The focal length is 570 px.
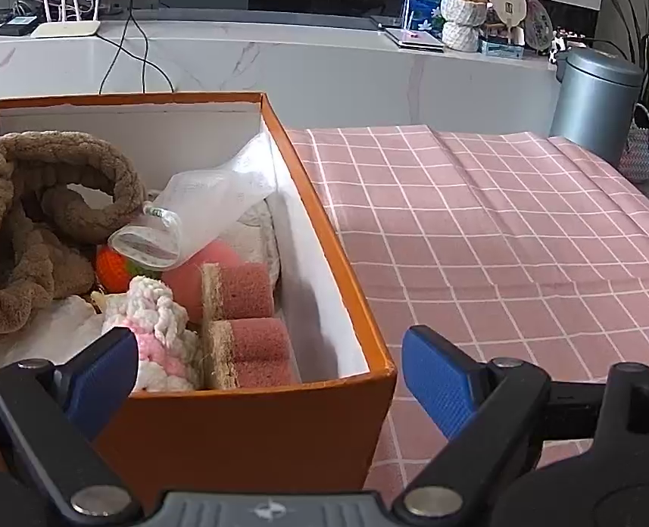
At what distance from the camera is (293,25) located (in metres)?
1.659

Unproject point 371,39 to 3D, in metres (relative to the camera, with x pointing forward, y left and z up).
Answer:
(1.609, -0.151, 0.669)

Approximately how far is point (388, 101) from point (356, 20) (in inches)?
13.07

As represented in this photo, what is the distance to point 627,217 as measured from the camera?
0.573 meters

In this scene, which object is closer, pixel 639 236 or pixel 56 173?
pixel 56 173

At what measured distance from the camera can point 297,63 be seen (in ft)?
4.908

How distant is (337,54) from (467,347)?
128.4 cm

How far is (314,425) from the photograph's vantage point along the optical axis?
19.6cm

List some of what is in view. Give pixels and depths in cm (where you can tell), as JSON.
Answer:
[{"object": "pink checked tablecloth", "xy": [494, 242], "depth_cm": 50.1}, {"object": "clear plastic bag", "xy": [207, 197]}, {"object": "orange ball", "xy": [116, 266]}, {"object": "orange box", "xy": [252, 424], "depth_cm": 18.7}]

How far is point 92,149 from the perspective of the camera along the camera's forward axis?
318 millimetres

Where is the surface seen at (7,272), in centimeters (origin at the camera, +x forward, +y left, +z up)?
(28.5, 17.8, -0.9)

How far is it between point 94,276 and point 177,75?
4.141ft

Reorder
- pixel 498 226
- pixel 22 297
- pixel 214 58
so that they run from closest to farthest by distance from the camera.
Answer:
1. pixel 22 297
2. pixel 498 226
3. pixel 214 58

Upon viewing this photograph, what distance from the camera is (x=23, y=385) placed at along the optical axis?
8.7 cm

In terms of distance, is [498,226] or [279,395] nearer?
[279,395]

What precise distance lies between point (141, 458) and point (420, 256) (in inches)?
12.85

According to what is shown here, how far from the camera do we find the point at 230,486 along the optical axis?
20.7 centimetres

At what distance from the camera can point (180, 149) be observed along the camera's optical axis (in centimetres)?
42.6
